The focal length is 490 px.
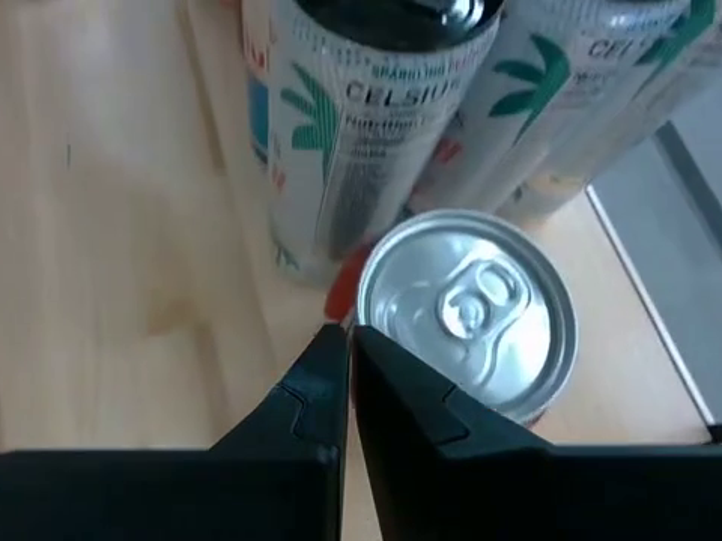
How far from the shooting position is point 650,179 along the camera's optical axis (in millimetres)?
1451

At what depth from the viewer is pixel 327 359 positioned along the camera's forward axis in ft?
0.279

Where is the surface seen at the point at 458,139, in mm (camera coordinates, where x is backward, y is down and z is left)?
(-180, -47, -34)

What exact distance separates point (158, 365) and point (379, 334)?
0.201 meters

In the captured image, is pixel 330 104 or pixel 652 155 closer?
pixel 330 104

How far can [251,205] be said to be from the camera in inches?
10.15

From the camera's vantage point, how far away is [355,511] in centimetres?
21.3

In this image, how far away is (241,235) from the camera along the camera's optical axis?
0.968 ft

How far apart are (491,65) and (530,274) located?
0.215 feet

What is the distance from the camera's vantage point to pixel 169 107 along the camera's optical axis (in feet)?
1.043

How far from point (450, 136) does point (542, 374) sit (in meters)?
0.096

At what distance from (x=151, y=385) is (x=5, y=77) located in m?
0.236

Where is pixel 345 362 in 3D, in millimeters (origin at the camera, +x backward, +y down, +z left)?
(-86, 16, 3)

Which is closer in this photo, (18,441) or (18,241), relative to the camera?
(18,441)

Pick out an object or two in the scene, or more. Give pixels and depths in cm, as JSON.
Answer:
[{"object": "red can", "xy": [474, 322], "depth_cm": 12.0}]

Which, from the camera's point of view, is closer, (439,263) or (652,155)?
(439,263)

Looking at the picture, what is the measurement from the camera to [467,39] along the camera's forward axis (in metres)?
0.110

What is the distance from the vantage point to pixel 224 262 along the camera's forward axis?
11.31 inches
